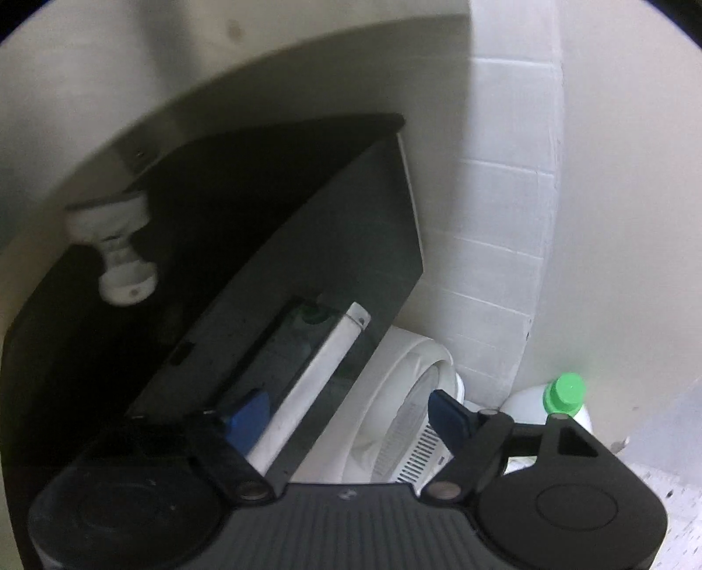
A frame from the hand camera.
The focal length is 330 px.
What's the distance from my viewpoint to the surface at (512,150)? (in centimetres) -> about 22.0 centimetres
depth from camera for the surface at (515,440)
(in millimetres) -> about 79 millimetres
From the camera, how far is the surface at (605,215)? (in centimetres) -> about 20.5 centimetres
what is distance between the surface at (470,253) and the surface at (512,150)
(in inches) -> about 5.0 inches
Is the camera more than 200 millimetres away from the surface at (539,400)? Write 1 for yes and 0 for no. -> 1
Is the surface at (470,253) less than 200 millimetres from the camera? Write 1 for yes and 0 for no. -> 0
